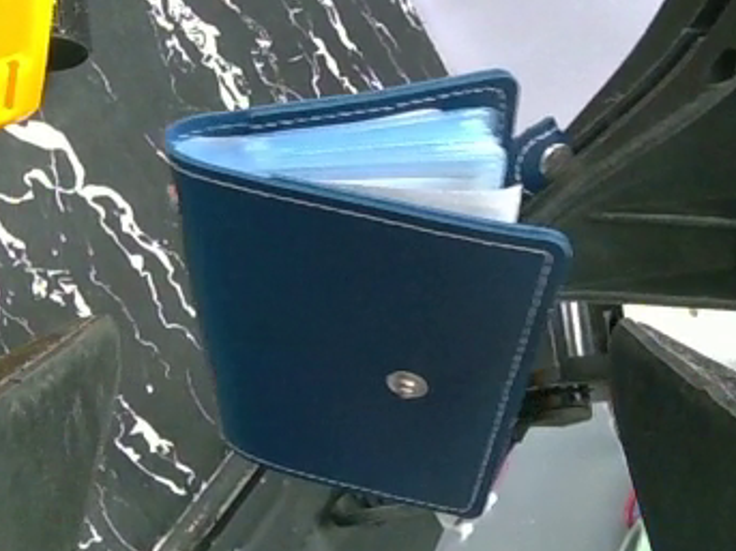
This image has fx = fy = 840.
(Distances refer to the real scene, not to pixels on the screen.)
### Any idea how far the spot at pixel <711, 545> is from the spot at pixel <149, 146>?
~0.361 m

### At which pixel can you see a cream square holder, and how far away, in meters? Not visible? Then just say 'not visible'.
not visible

### What depth would a depth sensor at the camera report for the spot at pixel <539, 417>?
~0.464 m

### From the spot at pixel <204, 24>, how far is the metal snap located at <408, 384>? Not visible? Then just say 'not visible'.
~0.346 m

